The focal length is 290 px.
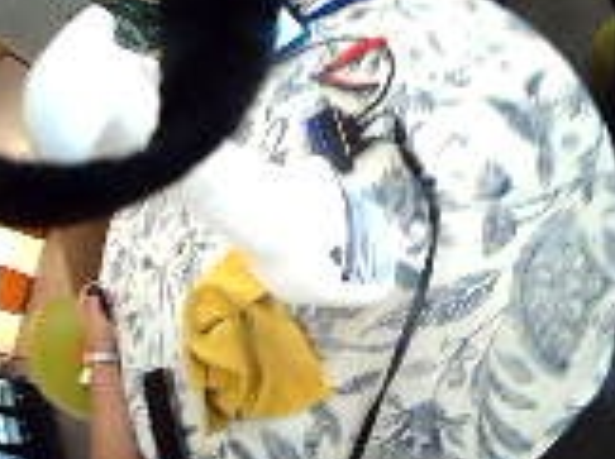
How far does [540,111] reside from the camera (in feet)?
0.696

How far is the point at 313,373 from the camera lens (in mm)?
266

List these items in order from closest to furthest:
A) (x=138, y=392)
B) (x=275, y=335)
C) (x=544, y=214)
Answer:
(x=544, y=214) → (x=275, y=335) → (x=138, y=392)

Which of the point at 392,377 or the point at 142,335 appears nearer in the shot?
the point at 392,377

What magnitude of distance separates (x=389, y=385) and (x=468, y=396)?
6.6 centimetres

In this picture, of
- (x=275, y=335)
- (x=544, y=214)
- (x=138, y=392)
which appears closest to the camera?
(x=544, y=214)

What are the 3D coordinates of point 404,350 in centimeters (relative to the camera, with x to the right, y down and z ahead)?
(7.8, 10.1, 22.5)

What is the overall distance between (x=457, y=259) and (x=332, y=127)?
203 millimetres

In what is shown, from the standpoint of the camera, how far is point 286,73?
16.61 inches

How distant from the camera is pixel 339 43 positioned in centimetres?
37.8

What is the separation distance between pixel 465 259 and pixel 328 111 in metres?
0.231

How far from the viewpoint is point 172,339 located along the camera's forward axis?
0.385 m

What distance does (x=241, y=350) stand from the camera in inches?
11.40

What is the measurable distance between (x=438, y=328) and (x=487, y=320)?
0.041m

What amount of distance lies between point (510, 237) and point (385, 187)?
0.127 meters

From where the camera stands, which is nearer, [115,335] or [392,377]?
[392,377]

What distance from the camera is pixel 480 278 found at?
21.9 cm

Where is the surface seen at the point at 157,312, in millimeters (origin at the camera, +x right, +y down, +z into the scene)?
(-230, 139, 417)

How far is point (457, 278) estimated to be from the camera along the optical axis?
9.02 inches

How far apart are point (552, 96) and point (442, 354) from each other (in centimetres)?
26.1

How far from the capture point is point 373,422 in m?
0.228

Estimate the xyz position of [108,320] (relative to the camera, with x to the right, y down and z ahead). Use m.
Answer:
(-0.359, 0.185, 0.458)

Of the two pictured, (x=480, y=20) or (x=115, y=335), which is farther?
(x=115, y=335)
